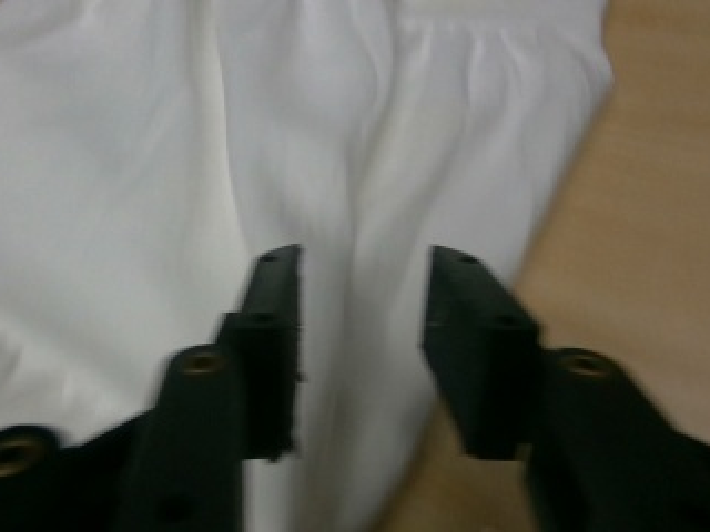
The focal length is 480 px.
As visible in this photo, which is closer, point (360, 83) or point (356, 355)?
point (356, 355)

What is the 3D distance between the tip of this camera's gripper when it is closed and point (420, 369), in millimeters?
58

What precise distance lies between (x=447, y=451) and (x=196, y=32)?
0.825 ft

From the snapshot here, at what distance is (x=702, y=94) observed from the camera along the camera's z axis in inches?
8.22

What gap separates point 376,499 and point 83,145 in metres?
0.213

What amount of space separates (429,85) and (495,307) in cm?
17.1

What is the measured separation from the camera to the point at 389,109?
8.63 inches

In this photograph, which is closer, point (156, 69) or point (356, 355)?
point (356, 355)

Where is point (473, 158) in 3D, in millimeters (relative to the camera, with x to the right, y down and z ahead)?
(48, -44, 201)

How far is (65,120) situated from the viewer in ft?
0.792

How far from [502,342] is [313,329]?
0.311 feet

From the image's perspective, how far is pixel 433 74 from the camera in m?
0.231

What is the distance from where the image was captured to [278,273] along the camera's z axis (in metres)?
0.094

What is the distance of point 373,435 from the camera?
5.53 inches

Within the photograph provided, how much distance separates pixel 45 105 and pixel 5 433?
25.3 cm

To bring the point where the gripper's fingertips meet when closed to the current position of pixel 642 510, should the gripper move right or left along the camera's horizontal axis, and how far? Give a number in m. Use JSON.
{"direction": "right", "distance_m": 0.029}

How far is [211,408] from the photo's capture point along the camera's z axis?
0.061 m

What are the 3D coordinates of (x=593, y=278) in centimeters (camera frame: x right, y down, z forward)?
(8.1, 0.4, 17.1)

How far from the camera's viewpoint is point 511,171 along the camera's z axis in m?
0.196

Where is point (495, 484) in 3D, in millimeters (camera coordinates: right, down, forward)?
(40, 63, 142)

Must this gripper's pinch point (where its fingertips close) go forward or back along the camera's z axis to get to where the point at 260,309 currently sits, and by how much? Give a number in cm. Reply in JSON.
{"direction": "back", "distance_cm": 3.2}

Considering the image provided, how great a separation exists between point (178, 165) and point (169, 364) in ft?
0.543

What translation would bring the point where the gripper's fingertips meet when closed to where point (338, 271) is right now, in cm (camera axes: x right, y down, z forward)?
(-0.6, -0.4, 6.2)

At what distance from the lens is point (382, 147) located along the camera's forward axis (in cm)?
20.8
